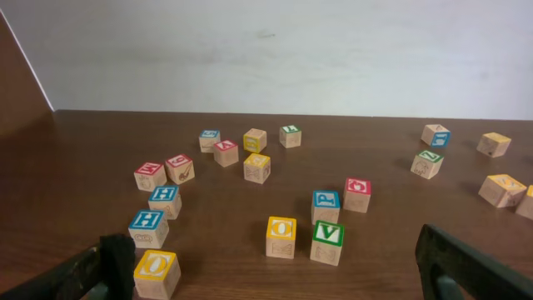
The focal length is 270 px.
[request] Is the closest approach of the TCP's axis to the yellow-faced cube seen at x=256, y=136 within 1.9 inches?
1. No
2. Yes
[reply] 1. No
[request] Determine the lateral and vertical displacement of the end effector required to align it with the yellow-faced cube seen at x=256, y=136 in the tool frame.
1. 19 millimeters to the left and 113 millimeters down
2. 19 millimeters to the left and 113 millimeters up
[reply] 1. 19 millimeters to the left and 113 millimeters down
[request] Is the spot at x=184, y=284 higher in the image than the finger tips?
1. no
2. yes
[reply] 1. no
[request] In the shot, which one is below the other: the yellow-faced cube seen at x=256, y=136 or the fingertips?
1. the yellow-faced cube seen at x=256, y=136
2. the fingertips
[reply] 2. the fingertips
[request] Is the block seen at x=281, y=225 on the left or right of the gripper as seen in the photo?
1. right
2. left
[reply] 1. right
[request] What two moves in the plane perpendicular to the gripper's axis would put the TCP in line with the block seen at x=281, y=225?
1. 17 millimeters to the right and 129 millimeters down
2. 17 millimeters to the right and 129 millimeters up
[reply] 1. 17 millimeters to the right and 129 millimeters down
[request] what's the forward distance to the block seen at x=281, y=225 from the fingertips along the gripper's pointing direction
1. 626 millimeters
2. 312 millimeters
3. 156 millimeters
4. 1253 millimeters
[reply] 3. 156 millimeters
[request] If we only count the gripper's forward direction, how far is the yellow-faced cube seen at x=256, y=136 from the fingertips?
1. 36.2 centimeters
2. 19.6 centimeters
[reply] 1. 36.2 centimeters
